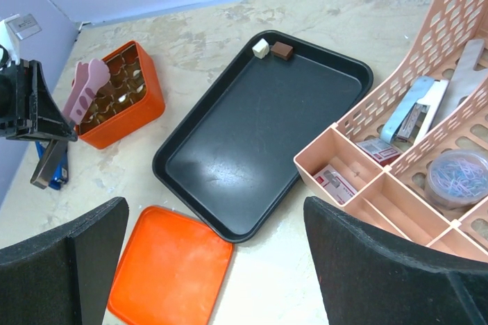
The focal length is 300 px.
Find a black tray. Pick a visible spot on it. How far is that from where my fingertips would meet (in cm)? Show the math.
Where the fingertips would meet: pixel (214, 202), depth ~ 15.0 cm
Black tray: pixel (274, 100), depth ~ 52.2 cm
Forward = object depth - fingertip depth = 52.2 - 15.0 = 37.2 cm
Right of the fingertips ~ 9.9 cm
Down from the fingertips ~ -13.9 cm
Distance = sqrt(forward**2 + right**2 + down**2) = sqrt(37.2**2 + 9.9**2 + (-13.9)**2) = 40.9 cm
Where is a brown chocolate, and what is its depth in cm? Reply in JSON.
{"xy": [280, 50], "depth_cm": 53.4}
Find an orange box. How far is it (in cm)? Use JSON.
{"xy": [144, 111], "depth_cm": 59.0}
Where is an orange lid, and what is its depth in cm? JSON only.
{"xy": [176, 256], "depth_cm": 48.5}
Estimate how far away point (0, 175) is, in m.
0.766
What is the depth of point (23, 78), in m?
0.381
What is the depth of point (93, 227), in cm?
10.8
